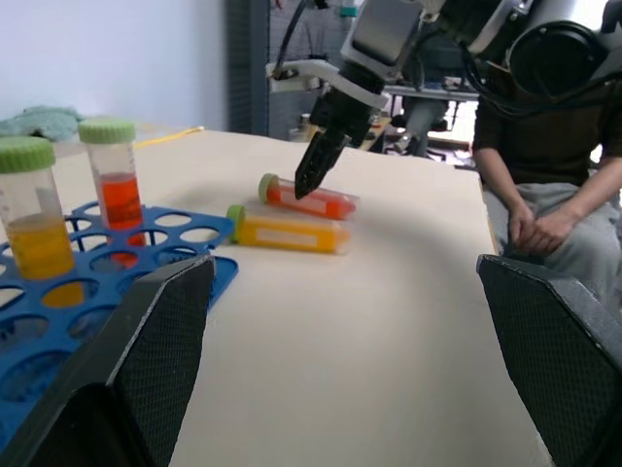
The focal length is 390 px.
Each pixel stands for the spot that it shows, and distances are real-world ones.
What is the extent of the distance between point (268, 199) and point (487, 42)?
263 mm

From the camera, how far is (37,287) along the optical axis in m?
0.210

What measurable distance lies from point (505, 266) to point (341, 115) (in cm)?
31.2

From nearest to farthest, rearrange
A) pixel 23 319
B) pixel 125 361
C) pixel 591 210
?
pixel 125 361 < pixel 23 319 < pixel 591 210

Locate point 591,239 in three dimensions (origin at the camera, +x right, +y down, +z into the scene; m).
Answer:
(0.668, 0.012, 0.909)

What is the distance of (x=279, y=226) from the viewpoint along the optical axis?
354 millimetres

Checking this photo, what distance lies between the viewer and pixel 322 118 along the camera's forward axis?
379mm

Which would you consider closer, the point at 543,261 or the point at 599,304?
the point at 599,304

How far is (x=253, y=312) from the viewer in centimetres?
26.8

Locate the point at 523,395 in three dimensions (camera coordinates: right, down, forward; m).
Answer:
(0.045, 0.034, 0.080)

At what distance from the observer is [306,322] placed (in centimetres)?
26.2

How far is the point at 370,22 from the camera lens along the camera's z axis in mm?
335

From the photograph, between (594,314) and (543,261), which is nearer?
(594,314)

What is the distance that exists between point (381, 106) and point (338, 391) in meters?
0.268

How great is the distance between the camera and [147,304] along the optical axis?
0.225 ft

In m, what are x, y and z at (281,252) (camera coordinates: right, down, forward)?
(-0.027, 0.016, 0.350)

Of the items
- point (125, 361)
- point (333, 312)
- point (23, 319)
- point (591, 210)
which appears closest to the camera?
point (125, 361)

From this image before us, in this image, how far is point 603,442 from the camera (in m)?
0.061

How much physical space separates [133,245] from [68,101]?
2.184ft

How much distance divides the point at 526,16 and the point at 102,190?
0.342 m

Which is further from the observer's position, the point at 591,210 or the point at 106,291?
the point at 591,210

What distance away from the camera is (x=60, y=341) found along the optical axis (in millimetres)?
172
